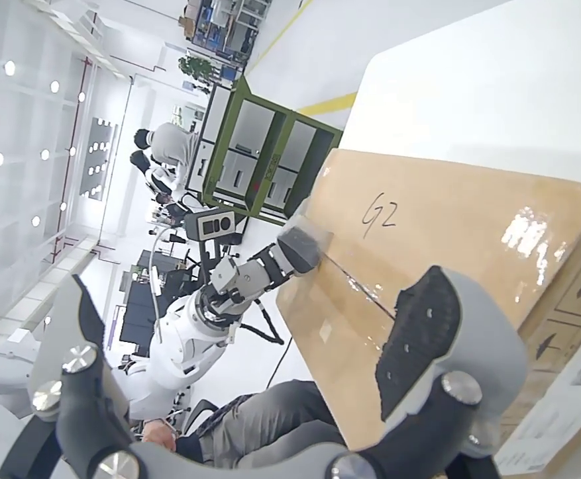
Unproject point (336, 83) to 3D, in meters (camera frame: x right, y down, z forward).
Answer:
(0.344, -1.208, 2.571)

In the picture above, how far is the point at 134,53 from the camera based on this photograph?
563.8 centimetres

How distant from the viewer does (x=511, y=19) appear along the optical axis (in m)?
0.427

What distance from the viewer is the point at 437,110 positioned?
1.691 feet

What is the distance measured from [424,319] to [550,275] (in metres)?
0.125

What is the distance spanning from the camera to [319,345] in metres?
0.347

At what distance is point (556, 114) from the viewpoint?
0.342 meters

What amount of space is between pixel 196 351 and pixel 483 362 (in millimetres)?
437

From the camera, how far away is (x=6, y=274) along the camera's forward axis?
4644mm

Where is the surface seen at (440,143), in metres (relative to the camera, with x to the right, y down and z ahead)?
(0.215, -0.137, 0.488)

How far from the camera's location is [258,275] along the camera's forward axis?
1.247 ft

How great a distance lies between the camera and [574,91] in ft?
1.082

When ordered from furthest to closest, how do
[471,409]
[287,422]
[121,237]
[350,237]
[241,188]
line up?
1. [121,237]
2. [241,188]
3. [287,422]
4. [350,237]
5. [471,409]

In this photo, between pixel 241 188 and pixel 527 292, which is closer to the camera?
pixel 527 292

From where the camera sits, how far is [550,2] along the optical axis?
14.86 inches

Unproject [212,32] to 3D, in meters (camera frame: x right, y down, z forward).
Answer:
(-1.302, -3.437, 5.260)

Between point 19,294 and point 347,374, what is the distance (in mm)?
6856

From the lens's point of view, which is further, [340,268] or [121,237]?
[121,237]

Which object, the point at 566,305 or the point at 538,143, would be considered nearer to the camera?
the point at 566,305

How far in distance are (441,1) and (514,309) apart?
209.2 cm

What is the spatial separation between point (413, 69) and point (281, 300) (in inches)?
18.85

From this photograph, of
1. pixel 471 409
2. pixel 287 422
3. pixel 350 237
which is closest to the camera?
pixel 471 409

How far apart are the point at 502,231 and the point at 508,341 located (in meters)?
0.143
